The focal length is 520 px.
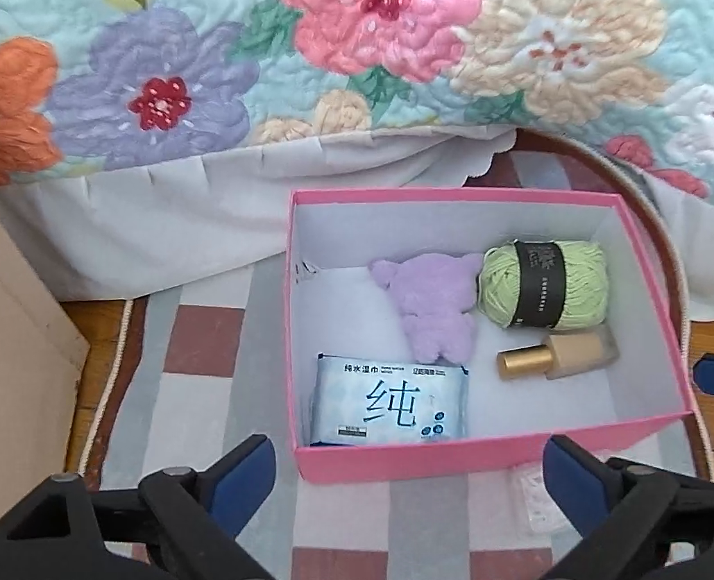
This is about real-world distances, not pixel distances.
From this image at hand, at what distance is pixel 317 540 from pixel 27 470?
0.23 meters

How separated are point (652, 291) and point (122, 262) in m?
0.45

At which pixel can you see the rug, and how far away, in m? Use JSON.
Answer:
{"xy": [191, 395], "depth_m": 0.416}

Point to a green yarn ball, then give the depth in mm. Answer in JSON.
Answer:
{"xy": [542, 287], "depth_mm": 403}

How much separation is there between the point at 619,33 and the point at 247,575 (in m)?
0.35

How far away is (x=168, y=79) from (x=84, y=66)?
0.07m

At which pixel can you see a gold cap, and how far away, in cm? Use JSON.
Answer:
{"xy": [524, 362], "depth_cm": 41.2}

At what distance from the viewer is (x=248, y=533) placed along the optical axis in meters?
0.35

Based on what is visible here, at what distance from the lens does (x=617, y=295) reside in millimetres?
416

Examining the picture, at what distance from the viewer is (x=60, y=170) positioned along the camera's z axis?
35.3 centimetres

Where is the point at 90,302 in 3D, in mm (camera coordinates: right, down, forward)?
(-264, 8, 465)

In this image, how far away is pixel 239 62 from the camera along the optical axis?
36.7 centimetres

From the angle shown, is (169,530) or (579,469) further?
(579,469)

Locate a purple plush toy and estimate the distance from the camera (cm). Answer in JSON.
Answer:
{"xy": [434, 311], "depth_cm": 42.8}

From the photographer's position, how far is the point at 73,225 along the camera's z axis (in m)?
0.39

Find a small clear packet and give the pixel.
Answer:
[535, 495]

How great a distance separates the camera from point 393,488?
380mm

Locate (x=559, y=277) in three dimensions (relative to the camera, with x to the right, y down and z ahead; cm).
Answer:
(16.6, -1.2, 40.4)

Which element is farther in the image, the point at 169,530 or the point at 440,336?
the point at 440,336

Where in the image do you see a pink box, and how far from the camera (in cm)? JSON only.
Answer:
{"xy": [469, 454], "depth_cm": 32.5}

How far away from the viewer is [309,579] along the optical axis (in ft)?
1.11

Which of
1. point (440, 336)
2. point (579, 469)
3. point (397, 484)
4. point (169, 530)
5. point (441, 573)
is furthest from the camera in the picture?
point (440, 336)

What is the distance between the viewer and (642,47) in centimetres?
28.1
